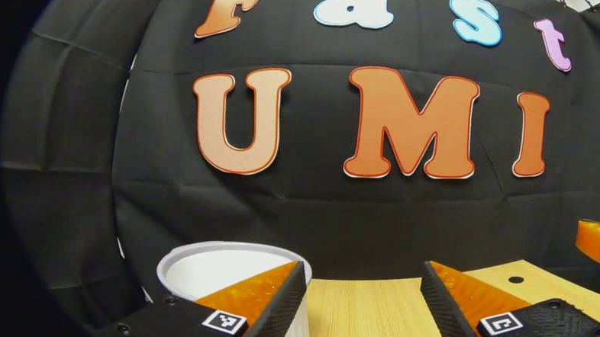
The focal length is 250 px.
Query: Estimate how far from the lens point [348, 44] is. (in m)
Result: That's 0.497 meters.
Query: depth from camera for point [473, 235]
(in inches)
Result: Estimated at 20.3 inches.
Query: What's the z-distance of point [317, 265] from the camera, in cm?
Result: About 62.7 centimeters from the camera.
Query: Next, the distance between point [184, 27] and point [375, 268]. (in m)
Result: About 0.994 meters, straight-line.
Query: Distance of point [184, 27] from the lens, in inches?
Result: Close to 23.4 inches.
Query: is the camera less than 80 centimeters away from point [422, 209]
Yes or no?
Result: yes
